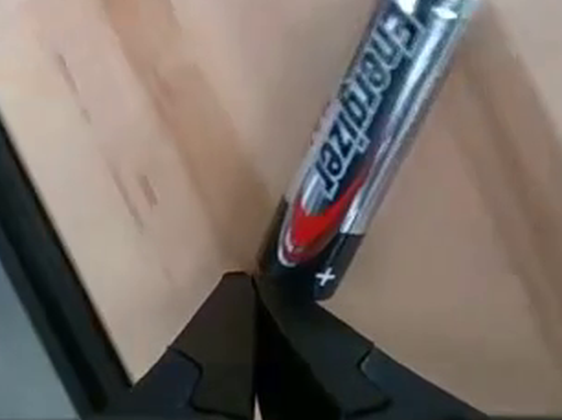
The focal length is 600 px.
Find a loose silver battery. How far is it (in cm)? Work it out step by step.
Position in the image: (368, 140)
Edges: (324, 114), (402, 150)
Apparent size = √((402 − 324)² + (150 − 114)²) = 86 px
Real size ≈ 1.3 cm
Distance = focal length × real size / apparent size = 600 × 1.3 / 86 = 9.1 cm
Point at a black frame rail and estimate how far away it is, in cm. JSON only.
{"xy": [8, 202], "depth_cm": 13.0}
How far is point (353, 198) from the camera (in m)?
0.090
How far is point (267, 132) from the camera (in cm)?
9.9
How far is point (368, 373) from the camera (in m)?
0.068
